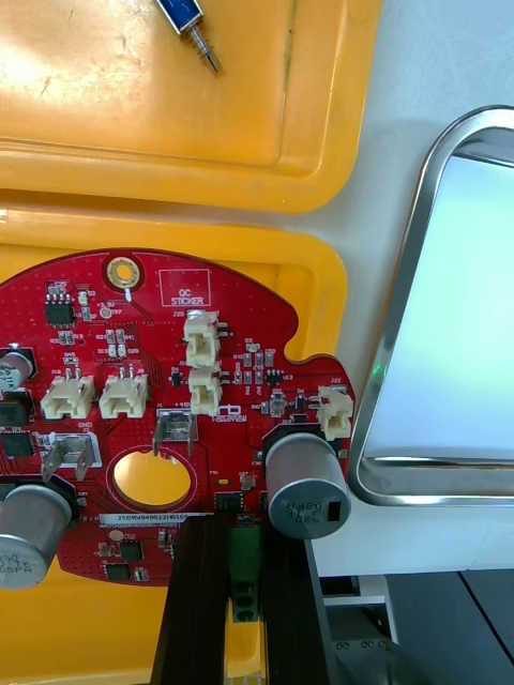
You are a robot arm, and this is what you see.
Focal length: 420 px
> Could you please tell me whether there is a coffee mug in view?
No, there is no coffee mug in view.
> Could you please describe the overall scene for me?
A dark gripper reaches in from the bottom of the view at the edge of a red circuit board with white connectors and silver cylindrical components. The board is over a yellow-orange tray, with another such tray above it holding a small blue and metal item. A shiny metal tray sits to the right on a pale surface.
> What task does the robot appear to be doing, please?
Handling a circuit board
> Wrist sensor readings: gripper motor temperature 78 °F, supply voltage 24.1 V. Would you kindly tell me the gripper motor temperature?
78 °F
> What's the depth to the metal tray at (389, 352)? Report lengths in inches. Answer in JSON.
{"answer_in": 10.4}
